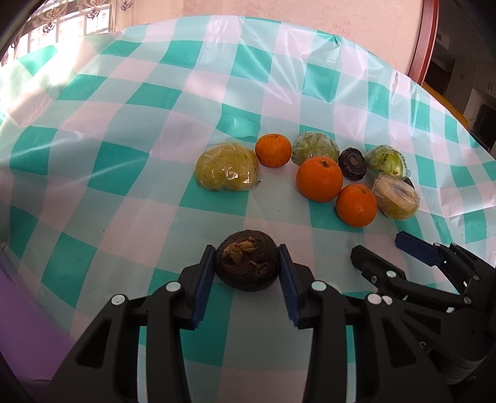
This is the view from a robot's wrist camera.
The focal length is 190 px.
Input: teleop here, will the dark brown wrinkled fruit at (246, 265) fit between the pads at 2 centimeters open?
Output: No.
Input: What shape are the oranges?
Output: The oranges are round.
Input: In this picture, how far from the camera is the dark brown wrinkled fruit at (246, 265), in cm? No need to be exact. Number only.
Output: 10
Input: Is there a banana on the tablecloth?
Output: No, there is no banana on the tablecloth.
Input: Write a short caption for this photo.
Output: A black robotic gripper reaches toward a dark round fruit on a checked tablecloth, with more produce behind it.
